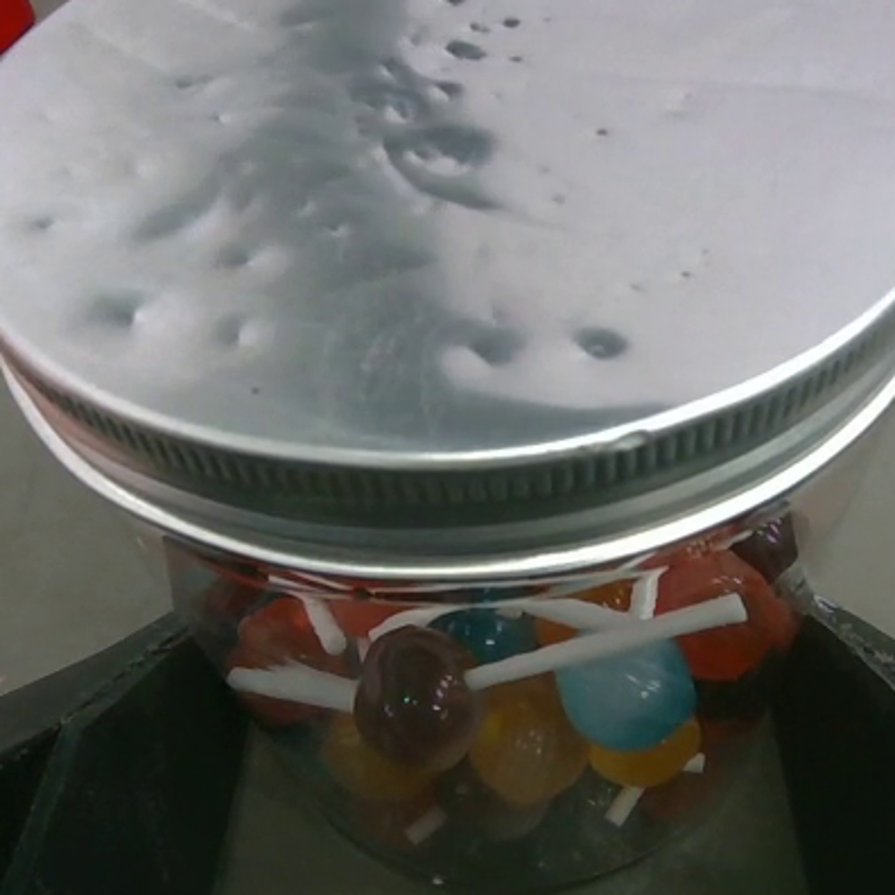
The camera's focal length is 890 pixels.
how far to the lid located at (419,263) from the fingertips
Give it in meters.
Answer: Something like 0.096 m.
